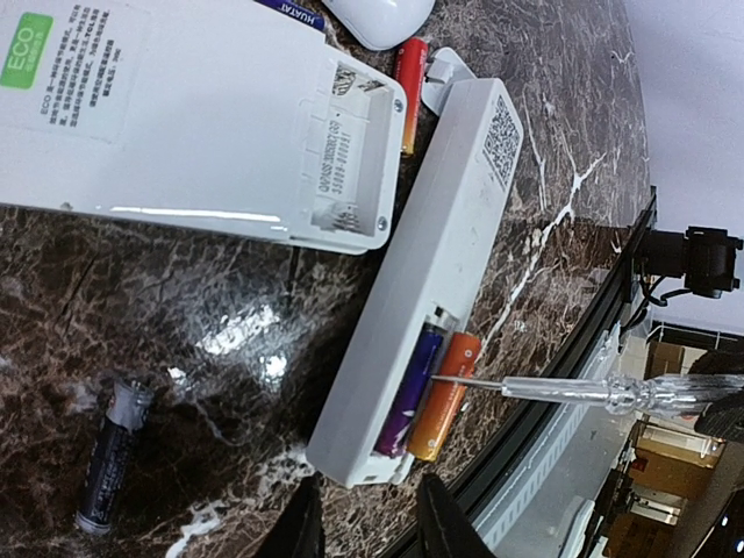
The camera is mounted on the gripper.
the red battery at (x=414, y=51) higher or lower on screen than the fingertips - Higher
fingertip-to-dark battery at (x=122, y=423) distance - 0.063 m
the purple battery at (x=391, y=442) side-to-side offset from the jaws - Right: 0.006 m
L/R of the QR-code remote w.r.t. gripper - Right
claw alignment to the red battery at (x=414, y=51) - Right: 0.015 m; up: 0.109 m
